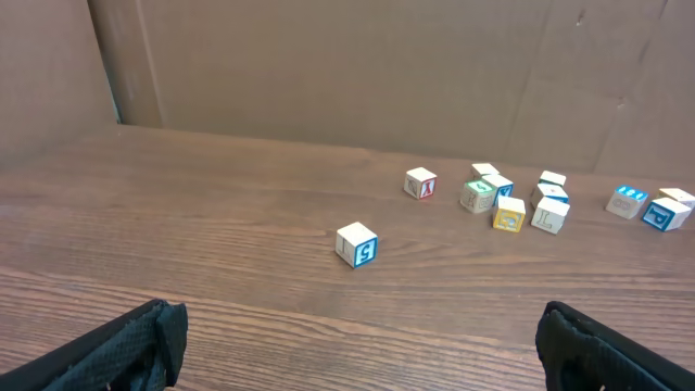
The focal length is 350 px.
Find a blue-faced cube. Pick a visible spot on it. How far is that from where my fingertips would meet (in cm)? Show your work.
Where the fingertips would meet: pixel (345, 321), depth ≈ 9.5 cm
Blue-faced cube: pixel (357, 243), depth ≈ 34.3 cm
Ahead = object depth − fingertip depth = 34.3 − 9.5 = 24.8 cm
Right of the fingertips ≈ 1.0 cm
Down from the fingertips ≈ 1.2 cm
Total distance = √(ahead² + right² + down²) = √(24.8² + 1.0² + 1.2²) = 24.8 cm
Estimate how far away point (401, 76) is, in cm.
56.1
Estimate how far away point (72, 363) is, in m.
0.065
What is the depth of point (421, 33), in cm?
52.4
